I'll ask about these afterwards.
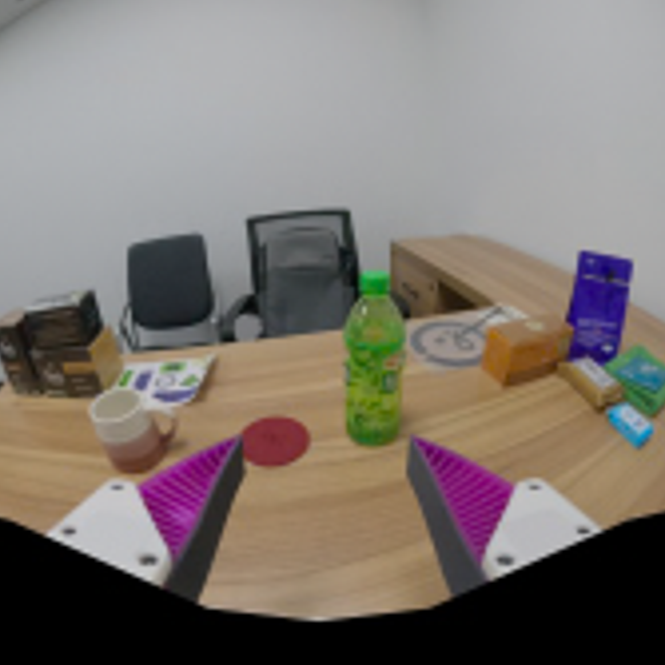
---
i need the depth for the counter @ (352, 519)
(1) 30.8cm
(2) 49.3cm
1

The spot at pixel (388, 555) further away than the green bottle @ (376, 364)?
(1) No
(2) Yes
1

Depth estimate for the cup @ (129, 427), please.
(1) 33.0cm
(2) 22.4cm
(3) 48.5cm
1

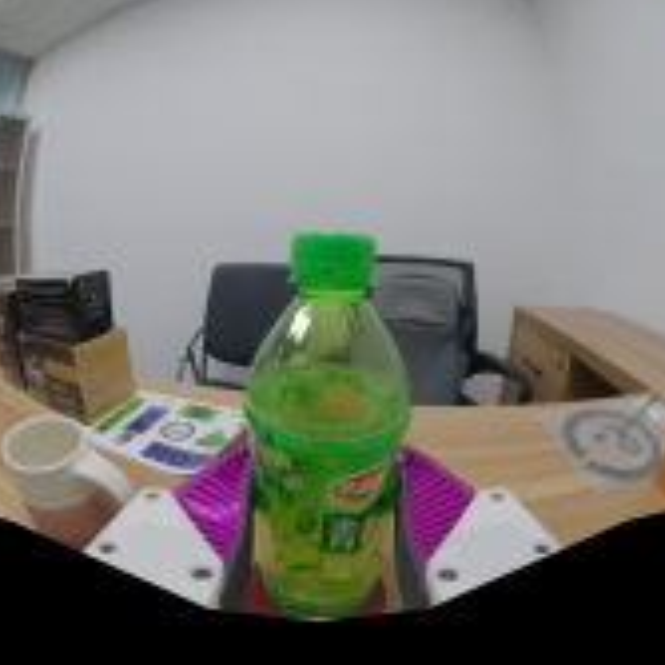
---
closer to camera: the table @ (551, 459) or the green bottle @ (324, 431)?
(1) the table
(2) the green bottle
2

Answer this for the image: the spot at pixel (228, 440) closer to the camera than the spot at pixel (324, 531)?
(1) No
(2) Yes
1

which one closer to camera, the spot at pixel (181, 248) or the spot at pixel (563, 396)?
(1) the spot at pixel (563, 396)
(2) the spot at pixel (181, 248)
1

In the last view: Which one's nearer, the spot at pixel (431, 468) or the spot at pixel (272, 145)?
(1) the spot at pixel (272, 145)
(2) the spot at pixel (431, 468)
2

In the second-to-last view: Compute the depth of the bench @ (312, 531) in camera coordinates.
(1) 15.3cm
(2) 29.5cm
2

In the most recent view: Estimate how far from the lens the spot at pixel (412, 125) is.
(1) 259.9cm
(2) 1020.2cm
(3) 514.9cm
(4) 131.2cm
4

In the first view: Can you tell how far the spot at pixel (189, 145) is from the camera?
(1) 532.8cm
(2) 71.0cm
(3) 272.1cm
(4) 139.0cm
4

